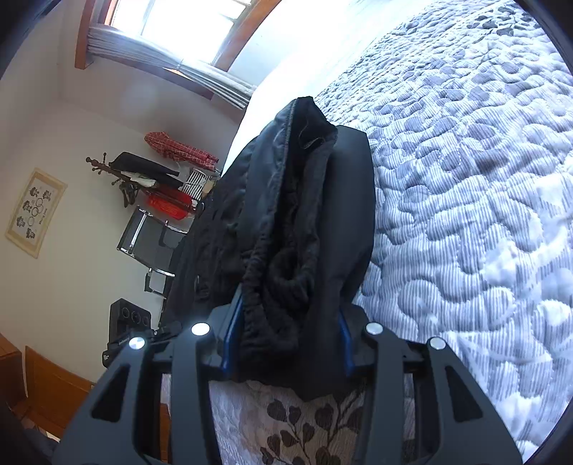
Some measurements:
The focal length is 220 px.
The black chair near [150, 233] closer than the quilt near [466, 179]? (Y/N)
N

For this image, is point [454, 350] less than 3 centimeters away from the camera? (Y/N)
N

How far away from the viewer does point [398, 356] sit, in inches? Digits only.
2.4

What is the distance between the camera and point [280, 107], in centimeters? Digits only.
63.8

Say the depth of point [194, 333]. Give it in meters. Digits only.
0.073

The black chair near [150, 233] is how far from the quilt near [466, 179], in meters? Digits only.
1.974

